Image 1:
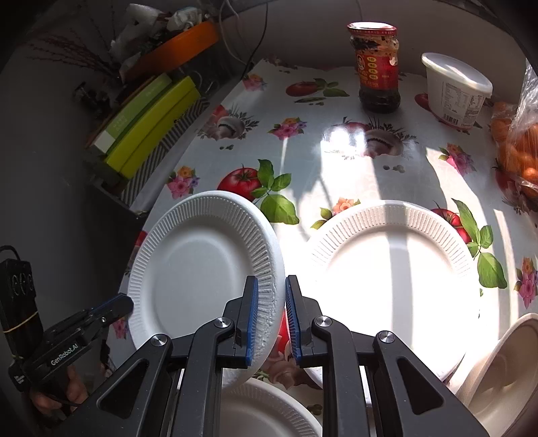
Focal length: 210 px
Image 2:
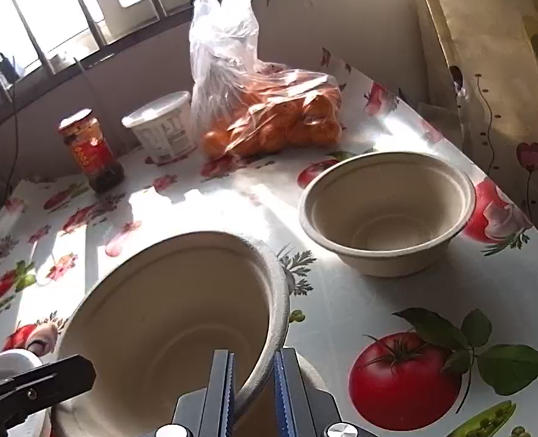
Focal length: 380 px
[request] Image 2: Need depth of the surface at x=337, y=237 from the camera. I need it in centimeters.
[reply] About 29.3 cm.
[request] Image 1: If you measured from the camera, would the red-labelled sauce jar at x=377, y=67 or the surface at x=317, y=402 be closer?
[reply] The surface at x=317, y=402.
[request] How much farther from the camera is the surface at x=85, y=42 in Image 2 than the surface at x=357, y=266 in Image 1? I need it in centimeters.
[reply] 51.2 cm.
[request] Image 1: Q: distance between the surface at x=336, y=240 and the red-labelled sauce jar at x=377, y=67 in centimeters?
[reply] About 22.9 cm.
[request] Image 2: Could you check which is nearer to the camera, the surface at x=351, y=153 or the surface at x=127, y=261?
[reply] The surface at x=127, y=261.
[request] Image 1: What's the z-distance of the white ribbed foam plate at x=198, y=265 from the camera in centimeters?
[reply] About 16.8 cm.
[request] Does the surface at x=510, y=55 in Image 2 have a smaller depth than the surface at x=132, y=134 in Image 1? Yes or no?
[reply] No.
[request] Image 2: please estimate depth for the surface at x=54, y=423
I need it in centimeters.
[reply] About 13.1 cm.
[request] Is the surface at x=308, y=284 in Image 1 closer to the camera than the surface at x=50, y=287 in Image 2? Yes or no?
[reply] Yes.
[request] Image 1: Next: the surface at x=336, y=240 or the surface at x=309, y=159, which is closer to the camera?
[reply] The surface at x=336, y=240.
